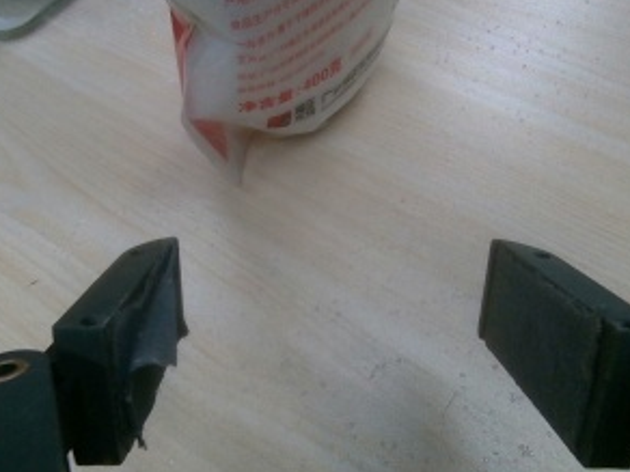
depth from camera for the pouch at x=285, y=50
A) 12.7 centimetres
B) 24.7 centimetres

A

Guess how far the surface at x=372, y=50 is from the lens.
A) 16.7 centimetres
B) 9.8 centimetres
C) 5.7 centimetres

A

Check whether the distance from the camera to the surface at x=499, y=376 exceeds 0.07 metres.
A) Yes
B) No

A

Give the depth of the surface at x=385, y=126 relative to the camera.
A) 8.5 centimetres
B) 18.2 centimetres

B

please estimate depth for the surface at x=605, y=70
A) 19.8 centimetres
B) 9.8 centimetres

A

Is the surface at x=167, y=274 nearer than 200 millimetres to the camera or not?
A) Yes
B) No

A

